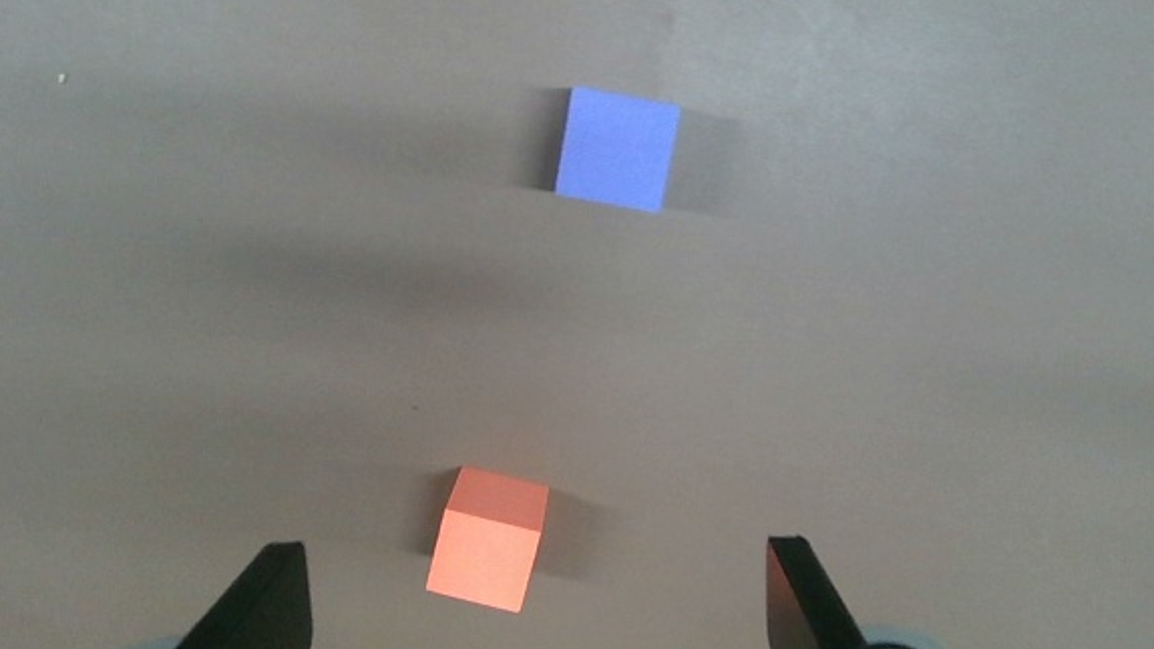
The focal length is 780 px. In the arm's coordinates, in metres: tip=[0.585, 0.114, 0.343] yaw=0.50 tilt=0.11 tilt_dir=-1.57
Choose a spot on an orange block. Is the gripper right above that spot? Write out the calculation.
Orange block: pixel (487, 539)
Where the gripper would land: (594, 252)
Error right in the picture ≈ -0.067 m
Error up in the picture ≈ -0.171 m
Picture right, in the arm's axes = (cos(yaw), sin(yaw)) = (cos(0.50), sin(0.50)) = (0.878, 0.479)
Picture up, in the arm's axes = (-sin(yaw), cos(yaw)) = (-0.479, 0.878)
Move = error right × picture right + error up × picture up = -0.067 × (0.878, 0.479) + (-0.171) × (-0.479, 0.878) = (0.023, -0.182) m
Goal = tip + move = (0.585, 0.114) + (0.023, -0.182) = (0.608, -0.068) m
Length of the move = √(0.023² + (-0.182)²) = 0.183 m
Lined up (within 0.02 m)? 0.183 ≥ 0.02, so no
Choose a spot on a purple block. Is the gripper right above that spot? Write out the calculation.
Purple block: pixel (618, 149)
Where the gripper would land: (594, 252)
Error right in the picture ≈ 0.015 m
Error up in the picture ≈ 0.068 m
Picture right, in the arm's axes = (cos(yaw), sin(yaw)) = (cos(0.50), sin(0.50)) = (0.878, 0.479)
Picture up, in the arm's axes = (-sin(yaw), cos(yaw)) = (-0.479, 0.878)
Move = error right × picture right + error up × picture up = 0.015 × (0.878, 0.479) + 0.068 × (-0.479, 0.878) = (-0.019, 0.067) m
Goal = tip + move = (0.585, 0.114) + (-0.019, 0.067) = (0.566, 0.181) m
Length of the move = √((-0.019)² + 0.067²) = 0.070 m
Lined up (within 0.02 m)? 0.070 ≥ 0.02, so no
